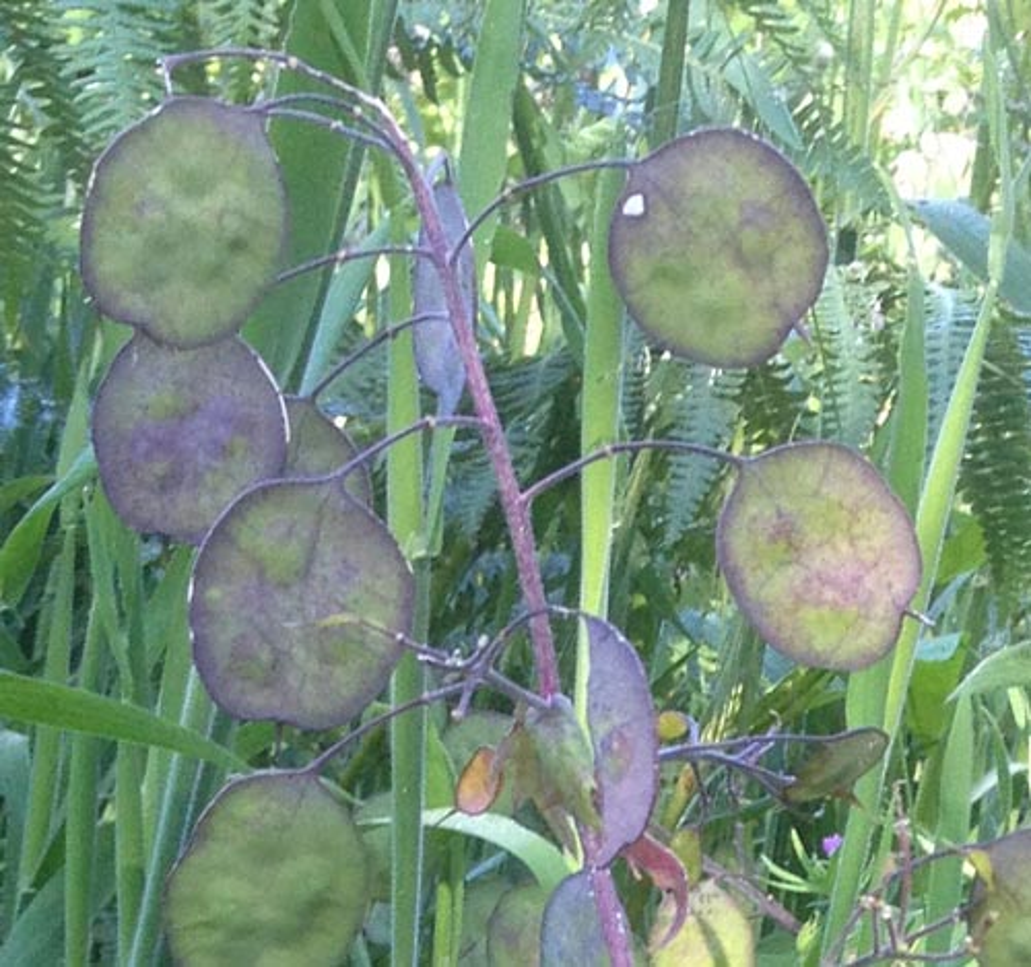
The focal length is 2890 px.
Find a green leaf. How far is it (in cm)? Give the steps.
Pixel: (502, 838)
Edge pixels: (370, 819), (568, 867)
Size in pixels = √((568 − 370)² + (867 − 819)²) = 204 px
Actual size ≈ 4.0 cm
Distance from the camera = focal length × actual size ÷ size in pixels = 2890 × 4.0 ÷ 204 = 56.7 cm
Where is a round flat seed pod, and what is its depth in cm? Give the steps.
Pixel: (184, 221)
Edge pixels: (157, 339), (215, 102)
Size in pixels = √((215 − 157)² + (339 − 102)²) = 244 px
Actual size ≈ 4.0 cm
Distance from the camera = focal length × actual size ÷ size in pixels = 2890 × 4.0 ÷ 244 = 47.4 cm
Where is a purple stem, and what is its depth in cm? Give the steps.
Pixel: (483, 413)
Edge pixels: (384, 108), (557, 689)
Size in pixels = √((557 − 384)² + (689 − 108)²) = 606 px
Actual size ≈ 10.3 cm
Distance from the camera = focal length × actual size ÷ size in pixels = 2890 × 10.3 ÷ 606 = 49.1 cm
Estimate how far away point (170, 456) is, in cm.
50.5
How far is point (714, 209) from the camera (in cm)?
48.7
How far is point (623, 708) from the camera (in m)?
0.455
